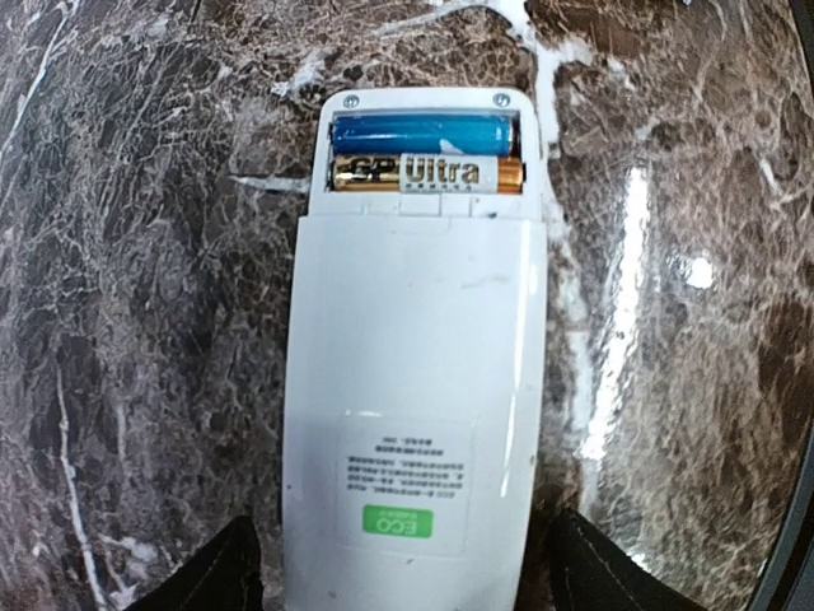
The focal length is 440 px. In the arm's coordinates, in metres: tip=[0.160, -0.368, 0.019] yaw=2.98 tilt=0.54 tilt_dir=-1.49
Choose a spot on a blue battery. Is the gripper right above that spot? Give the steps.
Blue battery: pixel (386, 134)
Going straight down, the gripper lands at: (406, 538)
Error right in the picture ≈ -0.002 m
Error up in the picture ≈ 0.094 m
Picture right, in the arm's axes = (cos(yaw), sin(yaw)) = (cos(2.98), sin(2.98)) = (-0.987, 0.161)
Picture up, in the arm's axes = (-sin(yaw), cos(yaw)) = (-0.161, -0.987)
Move = error right * picture right + error up * picture up = -0.002 * (-0.987, 0.161) + 0.094 * (-0.161, -0.987) = (-0.013, -0.093) m
New position = tip + move = (0.160, -0.368) + (-0.013, -0.093) = (0.147, -0.461) m
Length of the move = sqrt((-0.013)^2 + (-0.093)^2) = 0.094 m
Lined up (within 0.02 m)? 0.094 >= 0.02, so no
